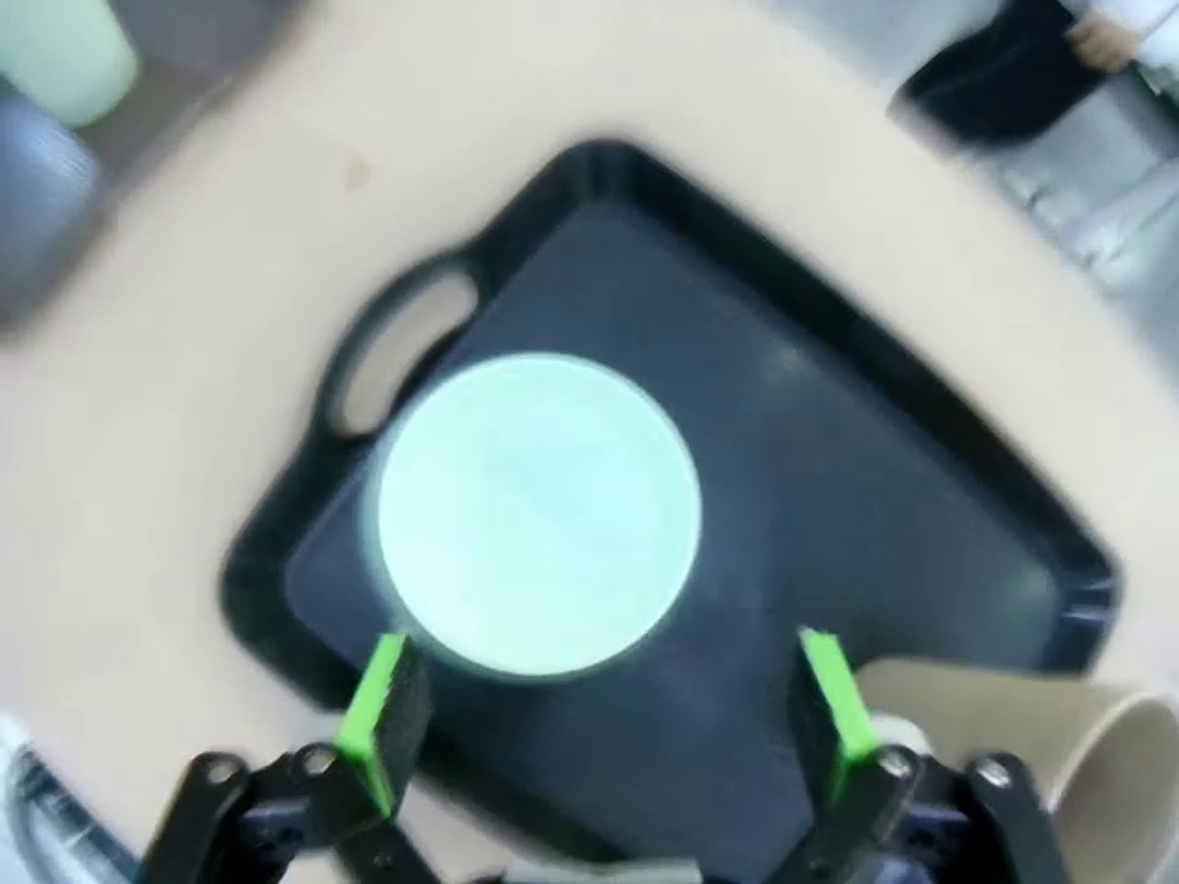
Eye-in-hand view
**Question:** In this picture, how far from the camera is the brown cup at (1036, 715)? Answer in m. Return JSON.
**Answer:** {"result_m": 0.161}

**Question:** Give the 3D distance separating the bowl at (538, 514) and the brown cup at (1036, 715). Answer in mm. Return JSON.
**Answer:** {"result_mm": 183}

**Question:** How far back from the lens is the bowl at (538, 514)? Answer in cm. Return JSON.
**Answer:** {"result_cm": 23.9}

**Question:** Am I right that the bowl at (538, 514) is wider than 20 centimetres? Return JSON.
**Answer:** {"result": false}

